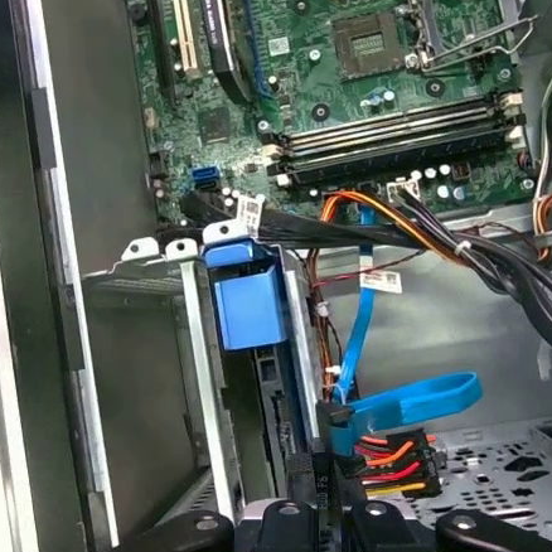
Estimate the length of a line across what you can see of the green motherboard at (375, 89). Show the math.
Actual size ~ 25.0 cm
Edges: (141, 100), (518, 83)
Size in the image = sqrt((518 - 141)**2 + (100 - 83)**2) = 377 px
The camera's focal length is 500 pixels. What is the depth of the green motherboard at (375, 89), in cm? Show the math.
Distance from the camera = focal length * actual size / size in the image = 500 * 25.0 / 377 = 33.2 cm
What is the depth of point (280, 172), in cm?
31.0
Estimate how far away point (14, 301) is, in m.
0.180
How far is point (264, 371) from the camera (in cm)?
19.2
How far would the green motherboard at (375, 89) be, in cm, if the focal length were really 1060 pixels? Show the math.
Distance from the camera = focal length * actual size / size in the image = 1060 * 25.0 / 377 = 70.3 cm
